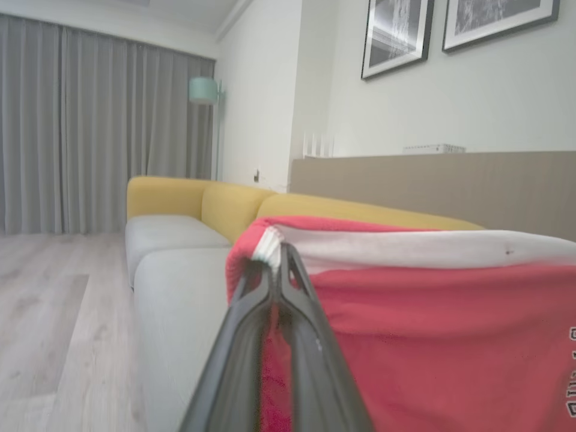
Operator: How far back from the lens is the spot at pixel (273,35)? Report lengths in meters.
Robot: 2.22
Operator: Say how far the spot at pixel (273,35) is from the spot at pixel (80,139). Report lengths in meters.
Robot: 2.27
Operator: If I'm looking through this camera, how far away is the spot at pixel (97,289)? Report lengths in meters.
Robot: 1.70
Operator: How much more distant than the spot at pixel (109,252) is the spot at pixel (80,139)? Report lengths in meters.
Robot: 0.49
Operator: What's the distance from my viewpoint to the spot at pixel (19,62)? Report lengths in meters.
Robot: 2.62
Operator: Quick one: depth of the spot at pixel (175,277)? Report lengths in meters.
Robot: 1.06
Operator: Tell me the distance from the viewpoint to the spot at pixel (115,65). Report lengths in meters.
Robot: 3.05
